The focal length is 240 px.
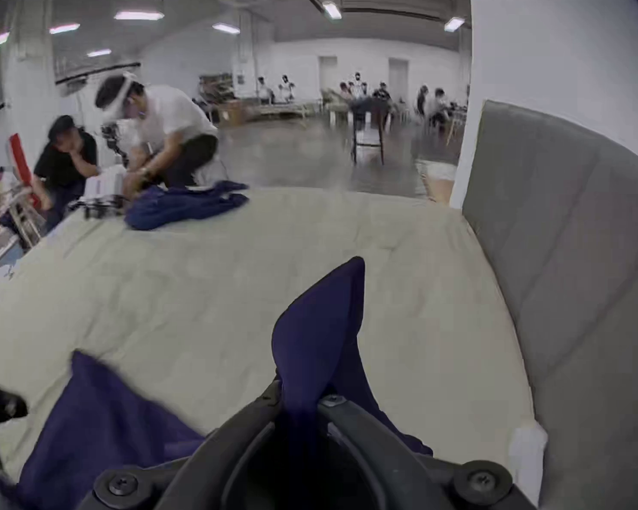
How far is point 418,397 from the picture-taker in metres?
0.29

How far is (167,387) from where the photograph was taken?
0.953ft

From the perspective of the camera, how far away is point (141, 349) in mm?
338

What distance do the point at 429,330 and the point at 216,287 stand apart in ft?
1.35

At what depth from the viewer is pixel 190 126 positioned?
106.8cm

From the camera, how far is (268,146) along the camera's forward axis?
3.86 metres

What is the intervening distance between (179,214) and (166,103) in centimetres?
70.3

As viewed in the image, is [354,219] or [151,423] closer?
[151,423]

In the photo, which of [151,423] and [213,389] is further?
[213,389]

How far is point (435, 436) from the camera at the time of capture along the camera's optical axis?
0.24m

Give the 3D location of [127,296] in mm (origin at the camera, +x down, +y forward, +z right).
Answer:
(85, 437, -432)

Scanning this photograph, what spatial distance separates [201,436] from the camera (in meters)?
0.23

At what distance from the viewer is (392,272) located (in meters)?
0.50

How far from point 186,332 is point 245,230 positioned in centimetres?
33.3

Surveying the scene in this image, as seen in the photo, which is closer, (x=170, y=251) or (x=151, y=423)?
(x=151, y=423)

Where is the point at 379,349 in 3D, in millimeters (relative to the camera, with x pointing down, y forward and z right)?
(147, 359, 97)

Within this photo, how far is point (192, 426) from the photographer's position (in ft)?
0.81

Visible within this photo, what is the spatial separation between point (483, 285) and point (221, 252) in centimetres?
61.3

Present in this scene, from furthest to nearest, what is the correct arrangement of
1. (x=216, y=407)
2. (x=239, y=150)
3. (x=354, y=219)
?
(x=239, y=150), (x=354, y=219), (x=216, y=407)

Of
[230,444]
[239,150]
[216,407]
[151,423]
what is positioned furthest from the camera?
[239,150]

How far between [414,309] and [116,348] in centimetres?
56.9

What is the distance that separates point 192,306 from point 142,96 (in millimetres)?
1119

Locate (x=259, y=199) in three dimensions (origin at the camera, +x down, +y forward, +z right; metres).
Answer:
(-0.188, 0.796, -0.197)
